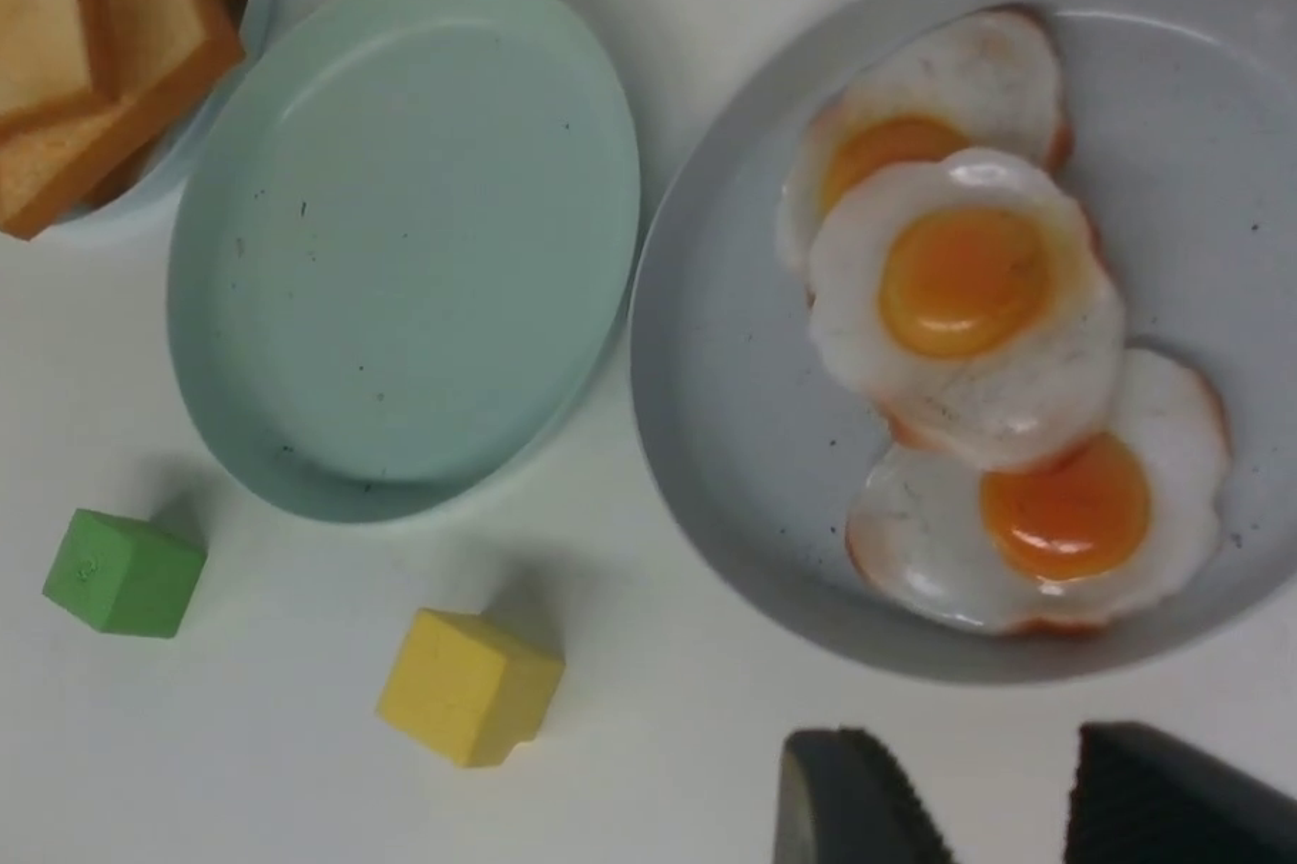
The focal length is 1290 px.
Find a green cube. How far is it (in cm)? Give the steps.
Location: (128, 568)
Opposite edges: (58, 551), (187, 603)
Apparent size = sqrt((187 - 58)^2 + (603 - 551)^2) = 139 px
Real size: about 4.9 cm
Distance from the camera = focal length * real size / apparent size = 1290 * 4.9 / 139 = 45.5 cm
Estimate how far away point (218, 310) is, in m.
0.478
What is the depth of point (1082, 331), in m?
0.308
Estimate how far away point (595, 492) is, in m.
0.391
